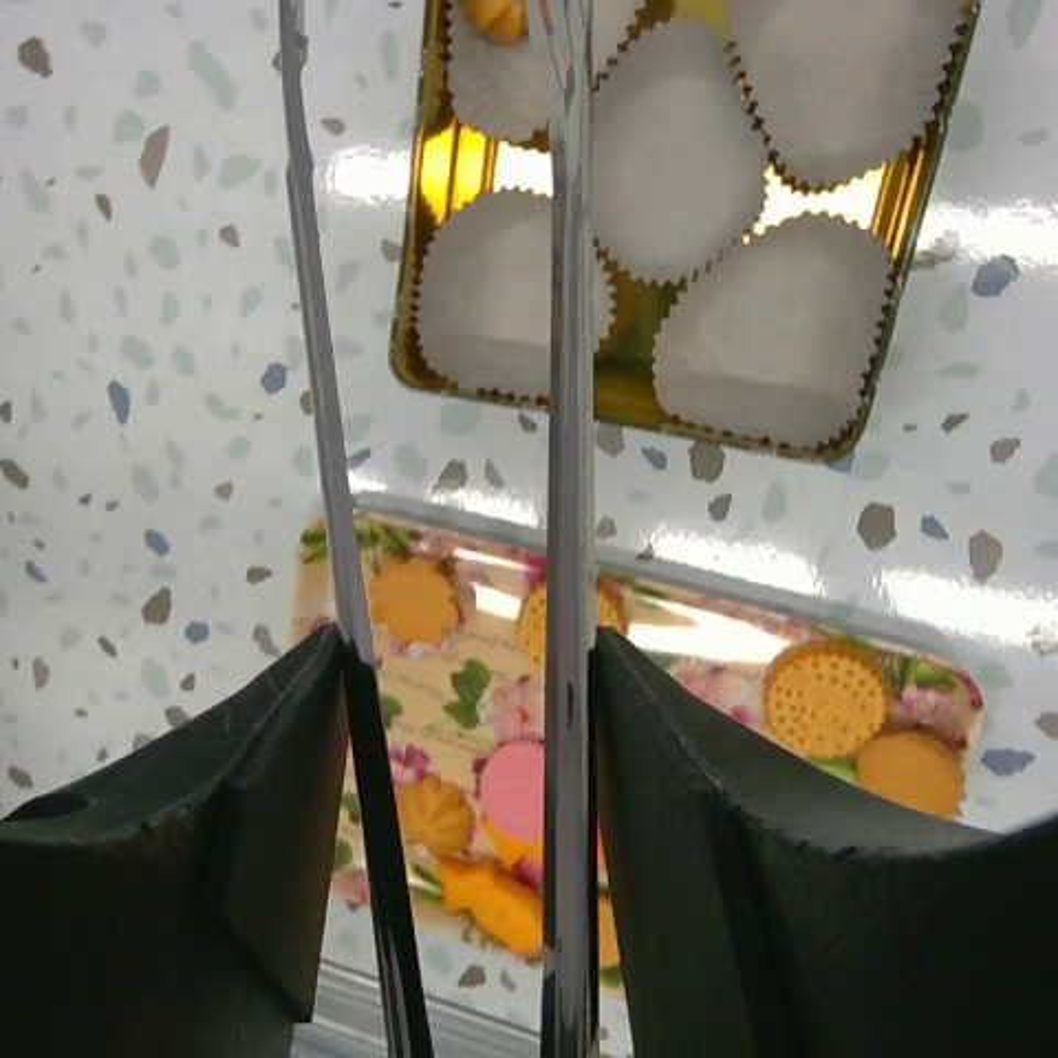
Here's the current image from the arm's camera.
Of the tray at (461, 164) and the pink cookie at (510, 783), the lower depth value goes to the tray.
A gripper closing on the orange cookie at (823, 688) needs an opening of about 1.8 in.
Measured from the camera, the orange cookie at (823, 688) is 13.8 in away.
